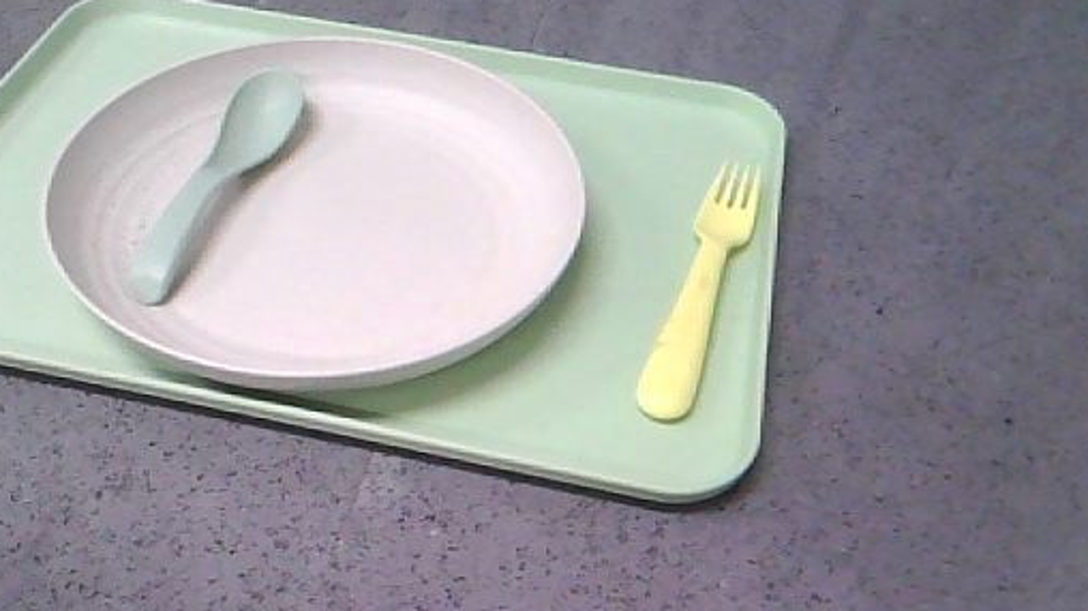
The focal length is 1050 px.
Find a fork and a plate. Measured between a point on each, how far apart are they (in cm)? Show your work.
Fork: pixel (667, 389), depth ≈ 40.9 cm
Plate: pixel (414, 221), depth ≈ 47.3 cm
Gap across the image ≈ 12.8 cm
Depth gap = 47.3 - 40.9 = 6.4 cm
Distance = sqrt(gap across the image^2 + depth gap^2) = sqrt(12.8^2 + 6.4^2) = 14.3 cm
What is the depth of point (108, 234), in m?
0.454
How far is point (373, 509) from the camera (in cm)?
38.1
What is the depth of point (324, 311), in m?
0.436
